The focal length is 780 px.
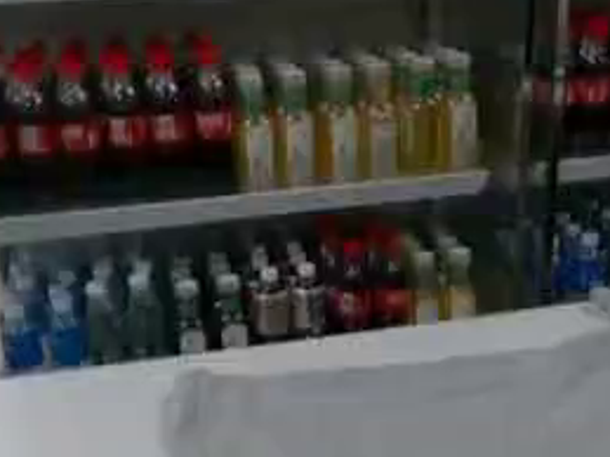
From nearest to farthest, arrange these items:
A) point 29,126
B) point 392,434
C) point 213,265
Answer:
point 392,434
point 29,126
point 213,265

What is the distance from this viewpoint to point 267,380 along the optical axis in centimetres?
54.7

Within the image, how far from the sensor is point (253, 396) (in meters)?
0.526

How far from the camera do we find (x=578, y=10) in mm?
1640

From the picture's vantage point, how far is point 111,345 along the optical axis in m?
1.333

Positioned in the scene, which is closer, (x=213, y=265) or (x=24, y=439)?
(x=24, y=439)

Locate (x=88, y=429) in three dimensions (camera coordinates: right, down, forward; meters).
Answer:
(-0.141, 0.131, 0.495)

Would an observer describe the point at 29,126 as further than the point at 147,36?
No

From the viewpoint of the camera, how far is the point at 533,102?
127.8cm

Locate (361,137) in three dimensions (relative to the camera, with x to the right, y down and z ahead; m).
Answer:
(0.096, -0.151, 1.355)

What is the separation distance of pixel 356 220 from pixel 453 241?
0.191 meters

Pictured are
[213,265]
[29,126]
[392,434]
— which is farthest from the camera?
[213,265]

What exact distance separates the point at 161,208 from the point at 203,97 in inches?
7.52

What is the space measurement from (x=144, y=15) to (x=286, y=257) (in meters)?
0.527

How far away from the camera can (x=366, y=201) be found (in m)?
1.341

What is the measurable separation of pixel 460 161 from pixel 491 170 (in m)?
0.057

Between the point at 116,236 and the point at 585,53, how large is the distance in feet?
3.002

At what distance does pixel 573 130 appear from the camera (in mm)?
1456

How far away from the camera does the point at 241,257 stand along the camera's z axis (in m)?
1.485

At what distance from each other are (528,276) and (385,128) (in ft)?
1.182

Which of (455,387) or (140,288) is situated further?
(140,288)

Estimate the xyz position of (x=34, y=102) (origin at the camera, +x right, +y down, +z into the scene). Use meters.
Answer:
(-0.421, -0.193, 1.237)

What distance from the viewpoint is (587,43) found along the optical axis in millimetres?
1414
